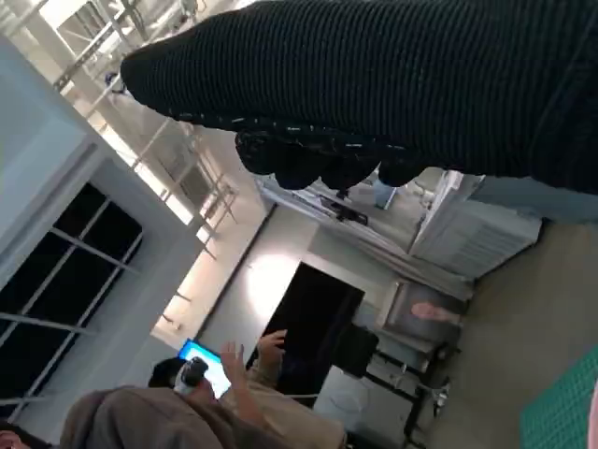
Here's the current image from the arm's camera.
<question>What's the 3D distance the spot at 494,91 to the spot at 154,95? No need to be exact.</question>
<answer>7cm</answer>
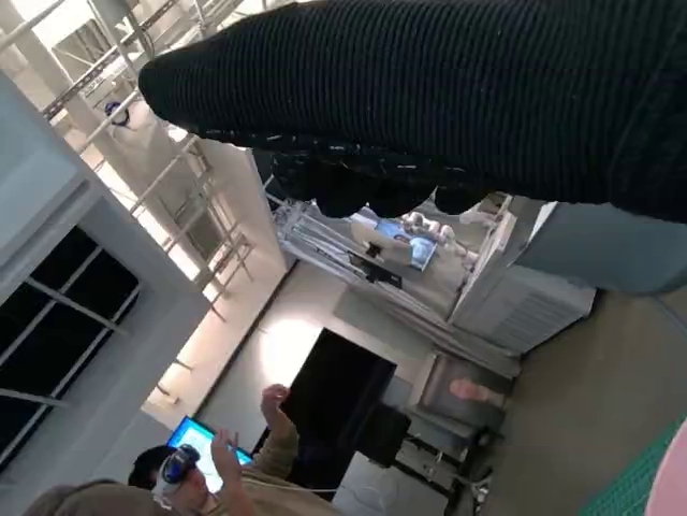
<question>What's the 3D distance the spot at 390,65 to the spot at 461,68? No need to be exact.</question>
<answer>1cm</answer>
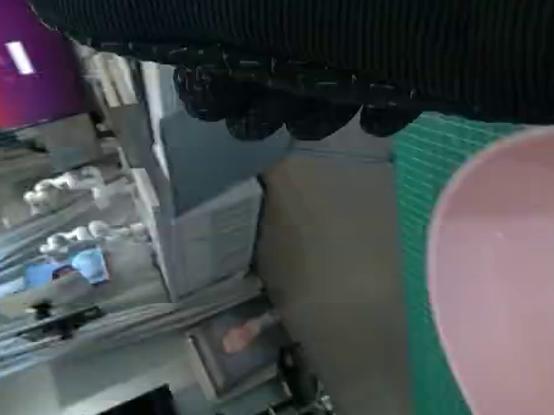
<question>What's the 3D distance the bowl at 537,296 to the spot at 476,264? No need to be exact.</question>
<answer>3cm</answer>
